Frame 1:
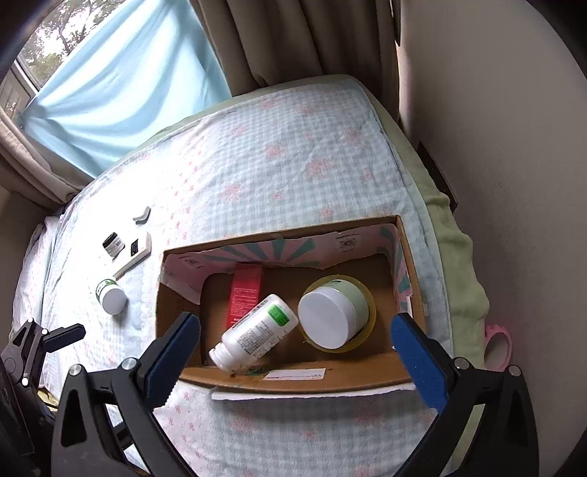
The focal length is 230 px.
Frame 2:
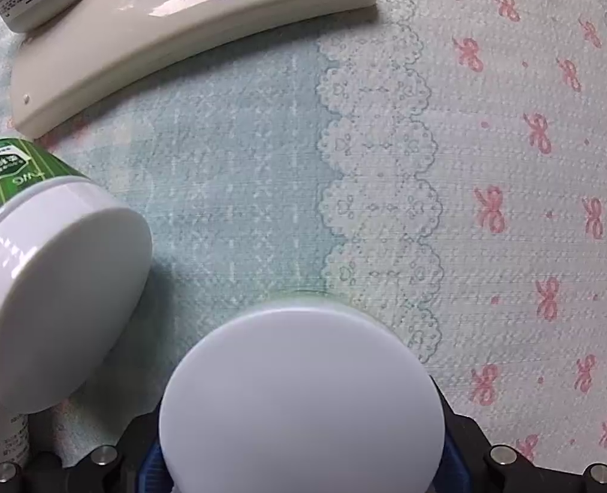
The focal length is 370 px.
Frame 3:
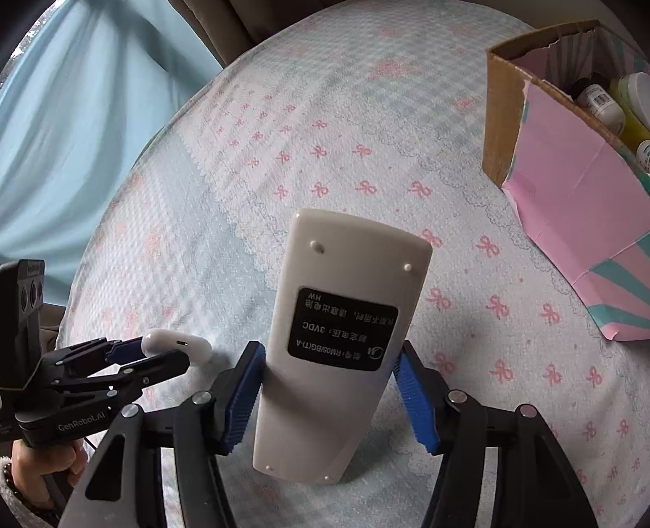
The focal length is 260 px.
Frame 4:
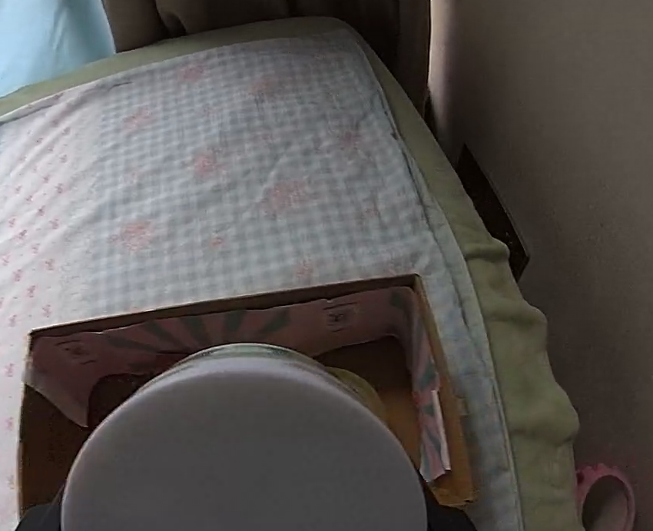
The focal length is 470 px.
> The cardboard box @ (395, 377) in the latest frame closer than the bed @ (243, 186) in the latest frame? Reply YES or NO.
YES.
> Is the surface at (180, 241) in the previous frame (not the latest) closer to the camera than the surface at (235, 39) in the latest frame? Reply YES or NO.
YES.
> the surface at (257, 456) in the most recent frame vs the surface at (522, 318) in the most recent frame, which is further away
The surface at (522, 318) in the most recent frame.
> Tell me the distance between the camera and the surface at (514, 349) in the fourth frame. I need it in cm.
42.6 cm.
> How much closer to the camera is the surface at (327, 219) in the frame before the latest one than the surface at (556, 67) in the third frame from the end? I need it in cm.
2.4 cm.
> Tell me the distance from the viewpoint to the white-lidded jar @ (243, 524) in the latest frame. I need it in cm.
6.8 cm.
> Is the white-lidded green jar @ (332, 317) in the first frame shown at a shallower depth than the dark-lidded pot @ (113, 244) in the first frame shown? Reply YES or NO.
YES.
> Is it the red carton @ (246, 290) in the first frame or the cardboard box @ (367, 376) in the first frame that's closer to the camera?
The cardboard box.
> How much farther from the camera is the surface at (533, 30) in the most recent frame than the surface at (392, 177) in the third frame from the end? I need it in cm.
40.4 cm.
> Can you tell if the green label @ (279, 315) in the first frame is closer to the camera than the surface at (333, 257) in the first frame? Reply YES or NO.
YES.
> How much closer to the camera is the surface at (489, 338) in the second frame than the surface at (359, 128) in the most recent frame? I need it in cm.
45.8 cm.
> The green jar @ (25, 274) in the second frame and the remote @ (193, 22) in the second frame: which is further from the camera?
The remote.
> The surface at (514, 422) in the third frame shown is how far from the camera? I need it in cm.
5.4 cm.
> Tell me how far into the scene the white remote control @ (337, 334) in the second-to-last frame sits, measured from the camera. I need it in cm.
9.3 cm.
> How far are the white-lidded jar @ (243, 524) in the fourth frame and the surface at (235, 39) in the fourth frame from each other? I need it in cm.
75.8 cm.
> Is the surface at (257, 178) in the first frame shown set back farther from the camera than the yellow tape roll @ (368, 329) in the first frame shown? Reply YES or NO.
YES.
